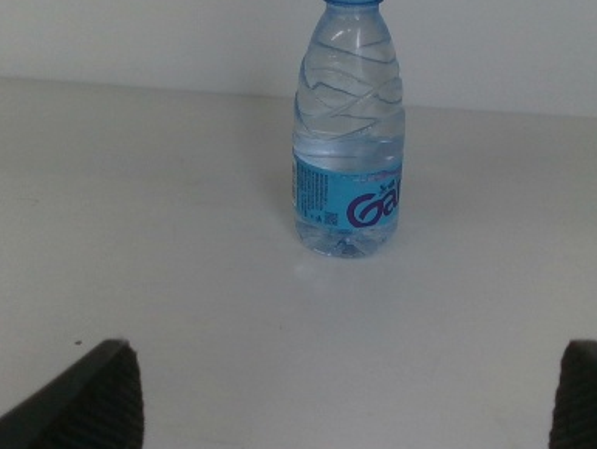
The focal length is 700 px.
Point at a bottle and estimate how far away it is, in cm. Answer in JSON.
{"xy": [348, 137], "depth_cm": 38.2}
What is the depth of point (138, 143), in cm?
55.8
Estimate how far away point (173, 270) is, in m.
0.41
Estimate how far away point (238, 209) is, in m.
0.47
